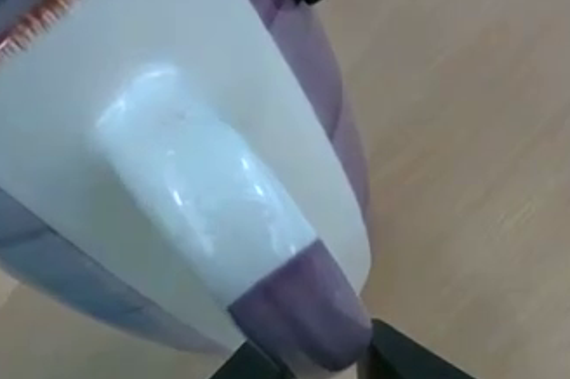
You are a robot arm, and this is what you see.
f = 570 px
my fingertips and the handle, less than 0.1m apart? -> Yes
